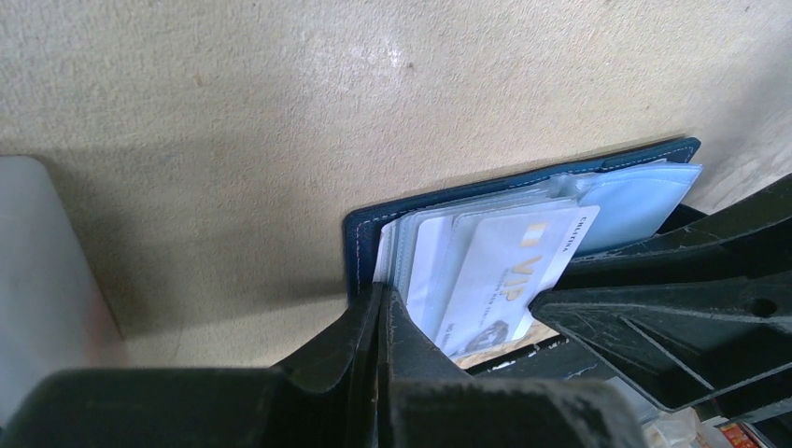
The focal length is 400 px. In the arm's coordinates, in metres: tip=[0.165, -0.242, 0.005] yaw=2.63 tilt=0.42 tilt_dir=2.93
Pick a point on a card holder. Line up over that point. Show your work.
Card holder: at (364, 221)
Going straight down, the gripper lands at: (376, 284)
Gap right in the picture: about -0.004 m
Gap up in the picture: about 0.036 m
Picture right, in the arm's axes = (cos(yaw), sin(yaw)) = (cos(2.63), sin(2.63)) = (-0.872, 0.490)
Picture up, in the arm's axes = (-sin(yaw), cos(yaw)) = (-0.490, -0.872)
Move = gap right * picture right + gap up * picture up = -0.004 * (-0.872, 0.490) + 0.036 * (-0.490, -0.872) = (-0.014, -0.033) m
Target = tip + move = (0.165, -0.242) + (-0.014, -0.033) = (0.151, -0.275) m
Length of the move = sqrt((-0.014)^2 + (-0.033)^2) = 0.036 m
Already lined up (within 0.02 m)? 0.036 >= 0.02, so no
